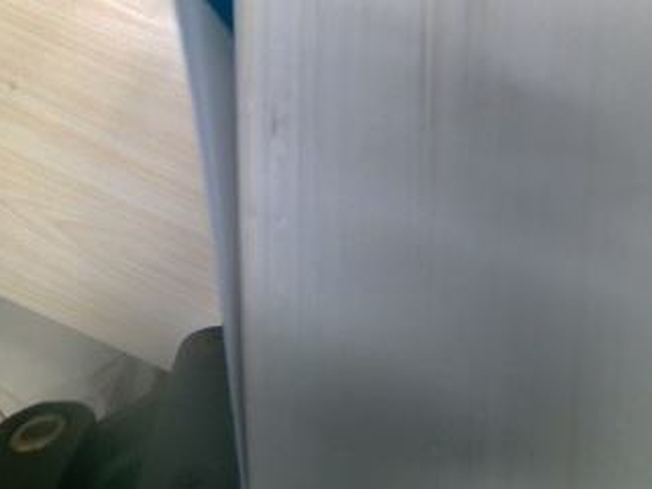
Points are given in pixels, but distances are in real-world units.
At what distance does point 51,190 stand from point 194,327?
5.59 inches

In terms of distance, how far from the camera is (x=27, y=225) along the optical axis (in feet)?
1.06

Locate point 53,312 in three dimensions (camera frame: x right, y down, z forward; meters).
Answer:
(-0.206, 0.052, 0.335)

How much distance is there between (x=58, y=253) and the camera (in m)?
0.33

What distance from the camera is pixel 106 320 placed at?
33.3 centimetres

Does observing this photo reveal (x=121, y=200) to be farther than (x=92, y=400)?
No

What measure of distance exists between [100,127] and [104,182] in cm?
3.8

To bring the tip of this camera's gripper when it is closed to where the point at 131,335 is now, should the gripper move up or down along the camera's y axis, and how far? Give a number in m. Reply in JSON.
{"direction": "down", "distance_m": 0.062}

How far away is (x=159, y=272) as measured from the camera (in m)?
0.32

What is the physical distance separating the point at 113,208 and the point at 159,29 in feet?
0.42

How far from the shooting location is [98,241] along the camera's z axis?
1.059ft

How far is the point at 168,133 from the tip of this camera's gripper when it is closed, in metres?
0.24

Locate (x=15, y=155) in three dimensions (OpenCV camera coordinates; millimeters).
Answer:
(-222, -63, 316)

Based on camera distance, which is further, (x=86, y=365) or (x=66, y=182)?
(x=86, y=365)

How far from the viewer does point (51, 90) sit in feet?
1.01

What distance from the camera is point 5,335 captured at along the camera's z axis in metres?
0.41

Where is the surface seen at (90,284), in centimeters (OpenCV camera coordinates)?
(-17.5, 3.0, 32.9)

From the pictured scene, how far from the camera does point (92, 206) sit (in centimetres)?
31.9

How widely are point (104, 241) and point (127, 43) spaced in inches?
5.44

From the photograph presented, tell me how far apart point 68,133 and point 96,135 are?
21 mm

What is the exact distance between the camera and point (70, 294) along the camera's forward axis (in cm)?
33.1

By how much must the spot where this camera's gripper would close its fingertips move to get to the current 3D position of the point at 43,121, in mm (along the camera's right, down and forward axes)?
(-208, -93, 198)

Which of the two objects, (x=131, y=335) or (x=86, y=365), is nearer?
(x=131, y=335)

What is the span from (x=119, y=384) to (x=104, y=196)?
0.21 meters
